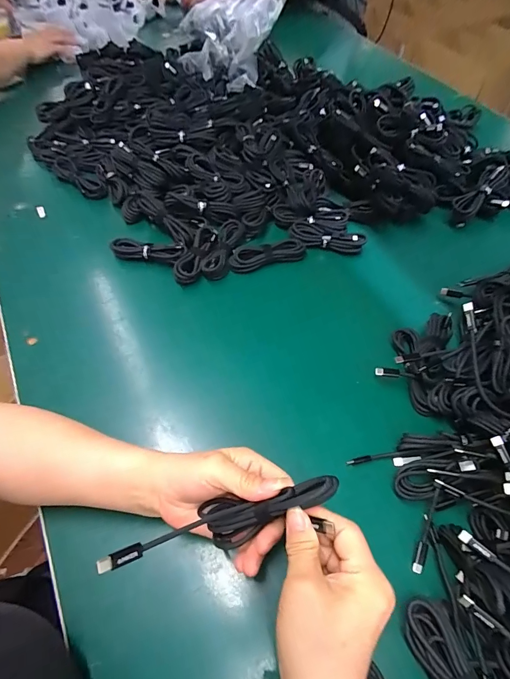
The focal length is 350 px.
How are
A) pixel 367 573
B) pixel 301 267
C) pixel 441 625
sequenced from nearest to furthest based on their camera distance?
pixel 367 573 → pixel 441 625 → pixel 301 267

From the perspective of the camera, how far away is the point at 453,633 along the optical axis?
0.760 ft

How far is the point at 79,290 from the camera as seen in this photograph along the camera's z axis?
2.046 ft

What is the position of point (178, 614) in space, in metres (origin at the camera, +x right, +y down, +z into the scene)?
(-0.068, 0.244, 0.279)

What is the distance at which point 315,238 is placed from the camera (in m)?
0.550

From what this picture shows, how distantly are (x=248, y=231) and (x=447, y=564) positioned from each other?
1.588 ft

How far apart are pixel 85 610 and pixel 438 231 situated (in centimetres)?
68.1

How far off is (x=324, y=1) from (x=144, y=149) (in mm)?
1077

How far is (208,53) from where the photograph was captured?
2.887 ft

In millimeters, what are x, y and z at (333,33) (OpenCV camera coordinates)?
(251, -944, 1260)

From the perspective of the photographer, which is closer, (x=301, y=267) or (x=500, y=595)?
(x=500, y=595)

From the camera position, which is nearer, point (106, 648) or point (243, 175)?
point (106, 648)

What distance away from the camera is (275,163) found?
0.636m

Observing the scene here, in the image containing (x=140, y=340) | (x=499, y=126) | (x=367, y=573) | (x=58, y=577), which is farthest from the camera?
(x=499, y=126)

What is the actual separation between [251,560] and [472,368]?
28.6 cm

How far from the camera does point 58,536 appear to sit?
298 millimetres

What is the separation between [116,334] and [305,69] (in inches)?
25.78

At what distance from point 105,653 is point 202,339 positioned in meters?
0.502

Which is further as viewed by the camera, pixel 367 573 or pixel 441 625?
pixel 441 625

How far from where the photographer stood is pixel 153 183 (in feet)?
1.968

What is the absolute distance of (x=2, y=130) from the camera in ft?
2.681

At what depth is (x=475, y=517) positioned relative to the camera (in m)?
0.303

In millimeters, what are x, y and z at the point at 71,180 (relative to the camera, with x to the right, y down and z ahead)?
(-311, -261, 653)
